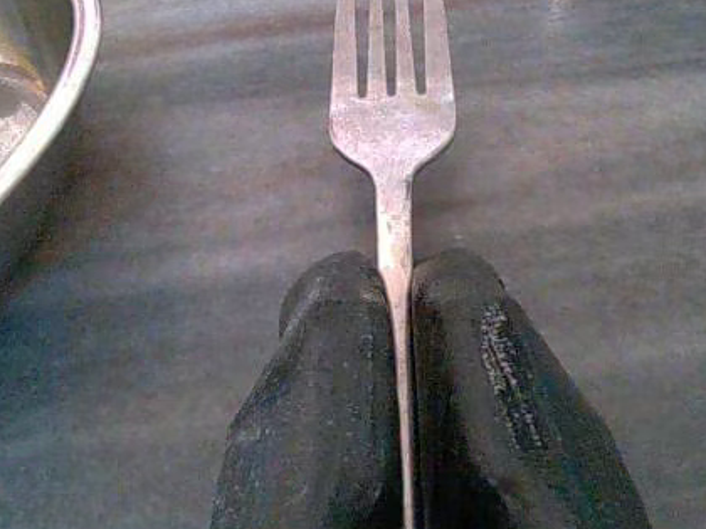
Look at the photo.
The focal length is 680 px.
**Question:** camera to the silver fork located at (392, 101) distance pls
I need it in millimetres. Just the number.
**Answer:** 132

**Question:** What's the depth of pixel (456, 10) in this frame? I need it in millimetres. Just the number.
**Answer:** 162

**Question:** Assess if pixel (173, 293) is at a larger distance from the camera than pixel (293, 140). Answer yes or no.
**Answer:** No.

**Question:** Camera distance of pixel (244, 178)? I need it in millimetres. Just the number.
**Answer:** 132

